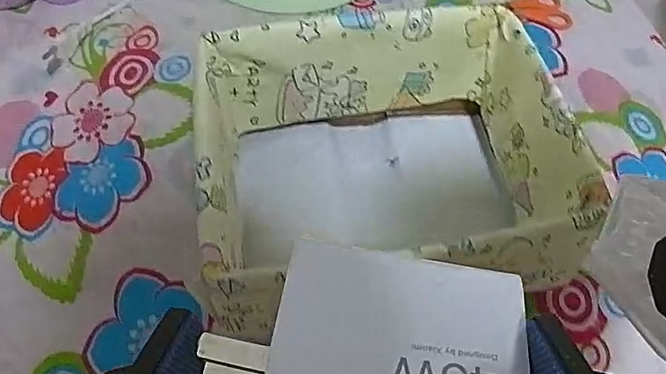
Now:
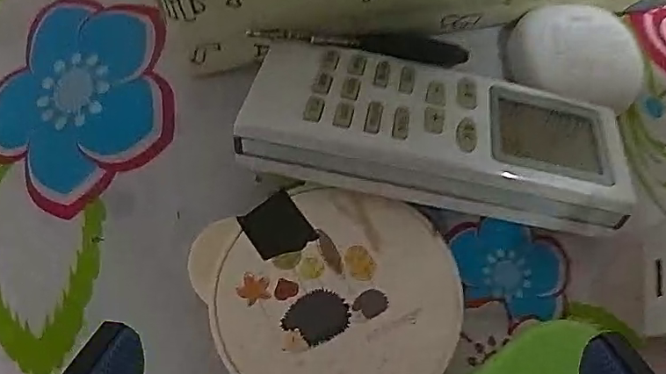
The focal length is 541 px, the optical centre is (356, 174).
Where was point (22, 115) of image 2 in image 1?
[117, 353]
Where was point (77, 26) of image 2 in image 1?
[152, 295]
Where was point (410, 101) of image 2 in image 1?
out of view
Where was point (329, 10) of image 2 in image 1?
hidden
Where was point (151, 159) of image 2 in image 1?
out of view
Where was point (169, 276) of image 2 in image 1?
out of view
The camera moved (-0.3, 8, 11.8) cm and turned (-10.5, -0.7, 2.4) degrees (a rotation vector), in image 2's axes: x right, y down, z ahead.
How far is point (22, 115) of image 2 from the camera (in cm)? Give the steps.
Same point in image 1: (117, 353)
Lens distortion: too large to triangulate
Depth by eye ≈ 17.7 cm
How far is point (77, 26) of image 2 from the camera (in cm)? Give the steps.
Same point in image 1: (152, 295)
Lens distortion: too large to triangulate
Depth by eye ≈ 19.3 cm
